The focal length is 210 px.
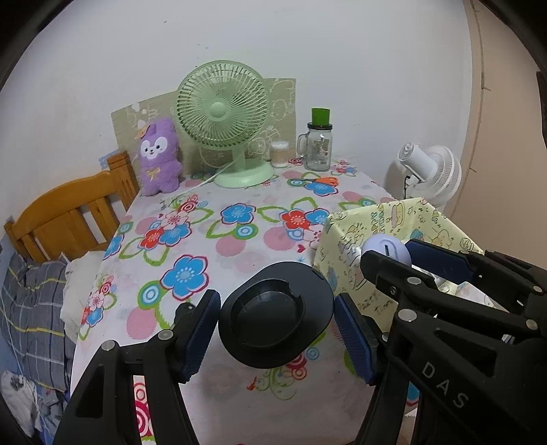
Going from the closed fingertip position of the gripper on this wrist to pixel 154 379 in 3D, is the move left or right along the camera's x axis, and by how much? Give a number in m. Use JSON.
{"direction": "left", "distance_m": 0.038}

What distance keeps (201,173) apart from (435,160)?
0.883m

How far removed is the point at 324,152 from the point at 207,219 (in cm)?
37.5

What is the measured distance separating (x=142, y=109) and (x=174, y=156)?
0.207 metres

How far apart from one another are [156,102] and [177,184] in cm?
27.8

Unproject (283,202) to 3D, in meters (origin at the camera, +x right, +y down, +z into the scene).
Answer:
(0.017, -0.083, 0.464)

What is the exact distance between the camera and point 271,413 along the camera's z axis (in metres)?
0.161

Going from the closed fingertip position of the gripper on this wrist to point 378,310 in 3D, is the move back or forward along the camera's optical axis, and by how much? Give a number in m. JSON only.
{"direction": "forward", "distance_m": 0.036}

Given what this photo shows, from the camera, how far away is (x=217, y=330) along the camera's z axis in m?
0.237

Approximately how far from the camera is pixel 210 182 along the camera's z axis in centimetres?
56.7

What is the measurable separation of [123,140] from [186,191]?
0.999ft

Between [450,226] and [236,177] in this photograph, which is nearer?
[450,226]

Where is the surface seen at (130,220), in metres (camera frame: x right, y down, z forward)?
(-0.375, -0.049, 0.445)

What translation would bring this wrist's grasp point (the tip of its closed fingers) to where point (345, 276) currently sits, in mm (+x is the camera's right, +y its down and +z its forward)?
(77, 6, 90)

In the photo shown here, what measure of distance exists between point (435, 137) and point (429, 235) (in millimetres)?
895

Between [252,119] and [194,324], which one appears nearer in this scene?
[194,324]

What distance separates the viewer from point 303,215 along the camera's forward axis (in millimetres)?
419

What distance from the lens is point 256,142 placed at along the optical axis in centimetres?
62.8

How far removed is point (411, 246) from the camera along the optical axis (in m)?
0.129

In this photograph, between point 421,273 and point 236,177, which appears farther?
point 236,177

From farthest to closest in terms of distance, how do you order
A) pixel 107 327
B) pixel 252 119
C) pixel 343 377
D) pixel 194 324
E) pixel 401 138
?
pixel 401 138, pixel 252 119, pixel 107 327, pixel 343 377, pixel 194 324

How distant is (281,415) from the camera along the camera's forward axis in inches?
6.30

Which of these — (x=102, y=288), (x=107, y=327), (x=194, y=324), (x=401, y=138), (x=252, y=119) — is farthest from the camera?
(x=401, y=138)

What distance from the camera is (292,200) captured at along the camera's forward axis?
465mm

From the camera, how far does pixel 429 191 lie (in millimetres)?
630

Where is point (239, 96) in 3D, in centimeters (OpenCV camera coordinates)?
(-7.4, -28.9, 34.8)

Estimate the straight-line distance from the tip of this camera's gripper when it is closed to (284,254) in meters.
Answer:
0.209
